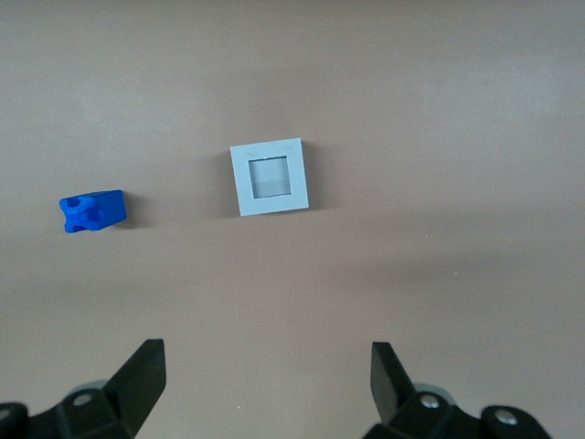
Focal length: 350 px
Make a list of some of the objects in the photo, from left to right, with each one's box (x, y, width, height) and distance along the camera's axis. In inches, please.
blue plastic block: [59, 190, 67, 43], 18.3 in
blue plastic block: [230, 138, 79, 78], 18.2 in

